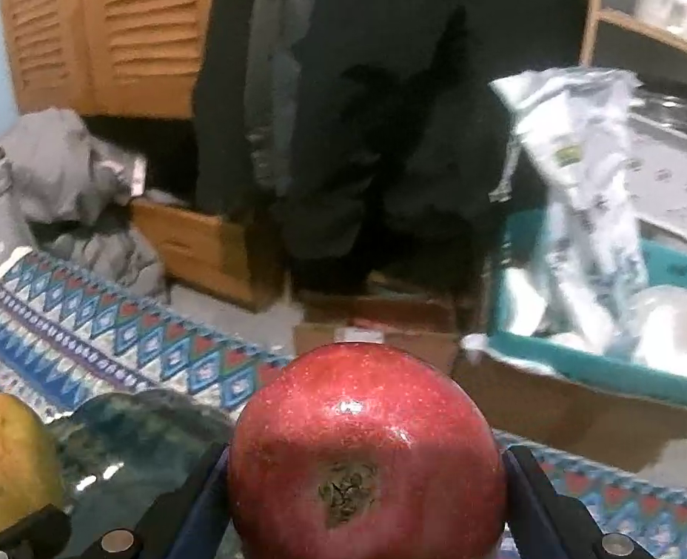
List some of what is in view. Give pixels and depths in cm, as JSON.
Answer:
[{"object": "pomegranate", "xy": [366, 487], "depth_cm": 8.2}]

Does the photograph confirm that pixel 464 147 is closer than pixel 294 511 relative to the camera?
No

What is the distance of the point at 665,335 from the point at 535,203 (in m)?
0.266

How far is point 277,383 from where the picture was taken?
4.01 inches

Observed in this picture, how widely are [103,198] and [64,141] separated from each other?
0.145 metres

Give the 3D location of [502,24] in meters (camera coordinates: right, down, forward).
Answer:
(0.181, -0.310, 0.463)

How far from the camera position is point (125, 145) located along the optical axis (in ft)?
3.154

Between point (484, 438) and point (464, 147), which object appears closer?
point (484, 438)

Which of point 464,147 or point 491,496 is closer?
point 491,496

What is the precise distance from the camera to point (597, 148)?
1.641ft

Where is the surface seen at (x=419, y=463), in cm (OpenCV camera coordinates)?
(1.5, 3.6, 8.4)

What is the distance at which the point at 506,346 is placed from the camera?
47.6 centimetres

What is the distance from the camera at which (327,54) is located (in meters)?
0.467

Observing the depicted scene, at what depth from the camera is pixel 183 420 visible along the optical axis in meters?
0.356

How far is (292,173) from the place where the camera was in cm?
57.2

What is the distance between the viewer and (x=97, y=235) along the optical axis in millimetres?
860

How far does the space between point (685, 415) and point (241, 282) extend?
2.669 feet

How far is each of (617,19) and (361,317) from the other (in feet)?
2.153
